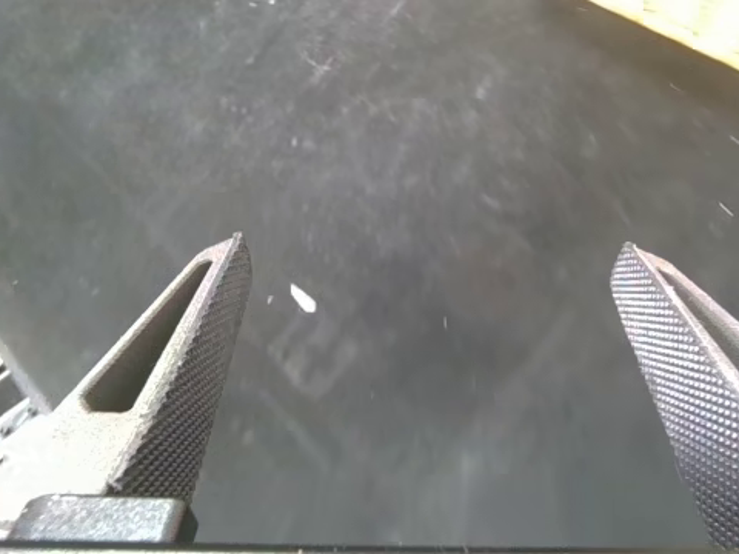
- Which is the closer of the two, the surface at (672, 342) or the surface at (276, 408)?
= surface at (672, 342)
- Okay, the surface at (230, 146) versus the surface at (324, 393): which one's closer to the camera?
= surface at (324, 393)
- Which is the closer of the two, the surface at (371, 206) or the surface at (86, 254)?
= surface at (371, 206)
